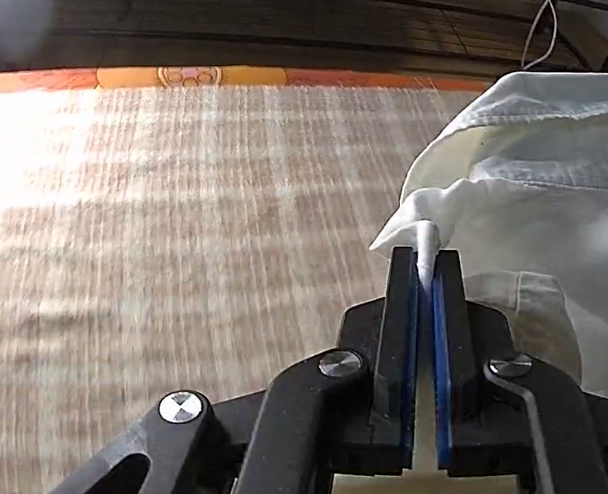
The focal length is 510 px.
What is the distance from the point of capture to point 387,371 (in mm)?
82

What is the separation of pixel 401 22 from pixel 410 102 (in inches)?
34.81

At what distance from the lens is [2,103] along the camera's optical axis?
311 millimetres

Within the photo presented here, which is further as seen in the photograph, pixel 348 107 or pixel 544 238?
pixel 348 107

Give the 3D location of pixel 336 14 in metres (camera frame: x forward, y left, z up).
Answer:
(1.093, -0.064, 0.542)

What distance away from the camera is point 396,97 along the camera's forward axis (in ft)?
1.25

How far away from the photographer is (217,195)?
0.978 ft

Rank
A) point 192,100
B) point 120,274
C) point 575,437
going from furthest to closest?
point 192,100, point 120,274, point 575,437

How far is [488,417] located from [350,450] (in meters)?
0.02

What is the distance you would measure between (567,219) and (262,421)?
112 mm

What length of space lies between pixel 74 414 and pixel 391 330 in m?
0.20

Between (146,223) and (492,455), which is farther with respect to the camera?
(146,223)

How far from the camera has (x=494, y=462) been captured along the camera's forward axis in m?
0.07

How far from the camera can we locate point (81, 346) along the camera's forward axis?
238 mm

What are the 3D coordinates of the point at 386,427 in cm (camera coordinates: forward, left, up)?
(7.4, -1.1, -2.8)

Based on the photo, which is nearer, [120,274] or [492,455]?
[492,455]

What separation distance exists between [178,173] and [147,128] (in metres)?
0.05

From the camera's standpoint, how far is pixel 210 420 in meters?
0.07

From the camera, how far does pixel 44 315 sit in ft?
0.80

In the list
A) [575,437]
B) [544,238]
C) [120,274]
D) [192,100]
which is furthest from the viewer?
[192,100]

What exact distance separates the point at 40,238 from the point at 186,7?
89.3 centimetres

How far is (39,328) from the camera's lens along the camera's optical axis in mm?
239

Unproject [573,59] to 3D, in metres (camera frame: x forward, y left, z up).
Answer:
(1.216, -0.762, 0.522)
